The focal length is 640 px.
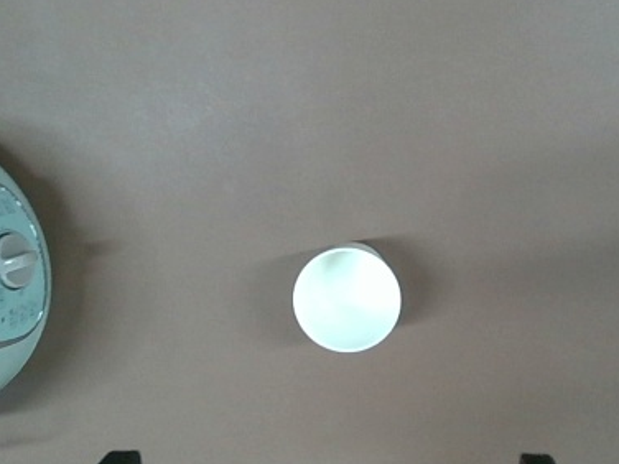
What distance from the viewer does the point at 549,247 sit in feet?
1.687

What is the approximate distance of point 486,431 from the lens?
1.785 ft

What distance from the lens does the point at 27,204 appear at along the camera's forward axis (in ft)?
1.730

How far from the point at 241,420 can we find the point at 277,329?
0.090 metres

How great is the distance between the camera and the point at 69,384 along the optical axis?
578 millimetres

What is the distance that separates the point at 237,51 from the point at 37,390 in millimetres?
344

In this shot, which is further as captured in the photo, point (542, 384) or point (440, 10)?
point (542, 384)

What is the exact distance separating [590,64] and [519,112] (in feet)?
0.218

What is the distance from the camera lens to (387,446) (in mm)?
556

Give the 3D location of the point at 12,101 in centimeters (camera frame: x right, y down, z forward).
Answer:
(-24.0, -10.6, 54.4)

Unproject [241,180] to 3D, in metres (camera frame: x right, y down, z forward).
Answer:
(-0.055, -0.042, 0.534)

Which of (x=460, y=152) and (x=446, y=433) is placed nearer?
(x=460, y=152)

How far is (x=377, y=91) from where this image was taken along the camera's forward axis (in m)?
0.511

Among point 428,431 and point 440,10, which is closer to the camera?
point 440,10

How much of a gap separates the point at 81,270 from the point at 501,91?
380mm

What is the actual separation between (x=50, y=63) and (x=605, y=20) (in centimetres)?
44.3

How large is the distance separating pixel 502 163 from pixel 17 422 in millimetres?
481

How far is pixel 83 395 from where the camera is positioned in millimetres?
579

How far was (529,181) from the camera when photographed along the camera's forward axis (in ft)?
1.666

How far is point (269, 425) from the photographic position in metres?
0.565

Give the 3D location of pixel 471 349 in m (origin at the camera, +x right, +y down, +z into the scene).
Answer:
(0.139, 0.101, 0.534)
